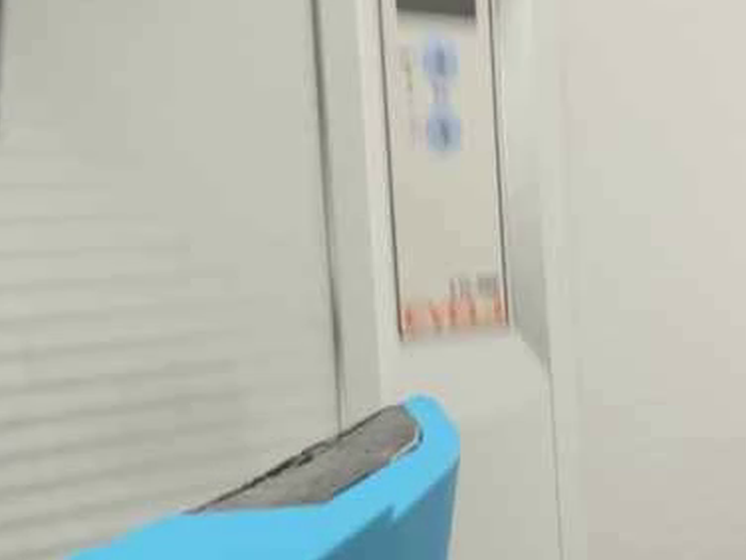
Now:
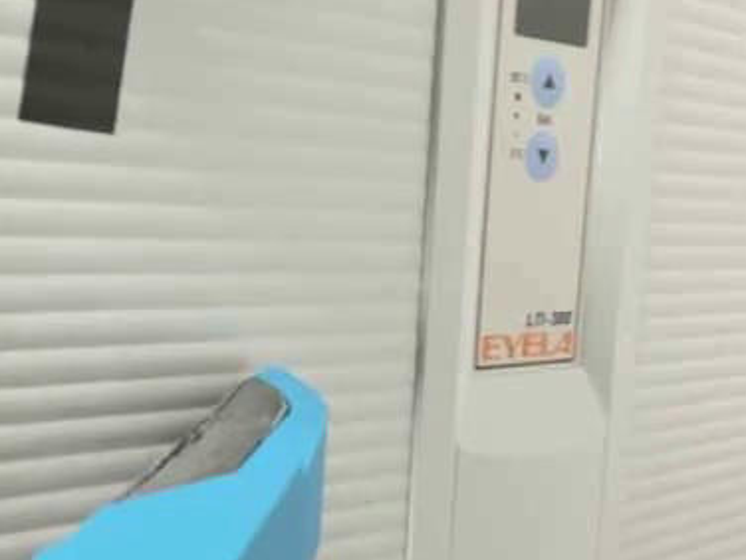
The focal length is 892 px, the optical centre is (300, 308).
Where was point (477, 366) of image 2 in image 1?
[401, 335]
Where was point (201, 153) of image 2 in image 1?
[78, 131]
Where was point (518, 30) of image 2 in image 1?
[400, 15]
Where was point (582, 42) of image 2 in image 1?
[471, 22]
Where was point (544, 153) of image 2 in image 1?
[446, 128]
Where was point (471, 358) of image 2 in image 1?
[393, 327]
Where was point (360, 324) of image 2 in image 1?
[261, 290]
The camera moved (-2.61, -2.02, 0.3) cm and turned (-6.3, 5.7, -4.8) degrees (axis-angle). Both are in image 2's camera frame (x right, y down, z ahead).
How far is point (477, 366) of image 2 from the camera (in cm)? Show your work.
Match in image 1: (401, 335)
Lens distortion: small
Without the rotation = (401, 335) rotated by (6.3, -5.7, 4.8) degrees = (313, 242)
Shift in x = 313 − 477 = -164 px
Pixels from centre = 313 − 300 = 13 px
Depth = (focal length × move right − pixels from centre × move ahead) / shift = (892 × (-2.61) − 13 × 0.3) / (-164) = (-2328.12 − 3.9) / (-164) = -2332.02 / (-164) = 14.2 cm
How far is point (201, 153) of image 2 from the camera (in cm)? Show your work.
Match in image 1: (78, 131)
Lens distortion: small
Without the rotation = (78, 131) rotated by (6.3, -5.7, 4.8) degrees = (-6, -4)
Shift in x = -6 − 201 = -207 px
Pixels from centre = -6 − 300 = -306 px
Depth = (focal length × move right − pixels from centre × move ahead) / shift = (892 × (-2.61) − (-306) × 0.3) / (-207) = (-2328.12 − (-91.8)) / (-207) = -2236.32 / (-207) = 10.8 cm
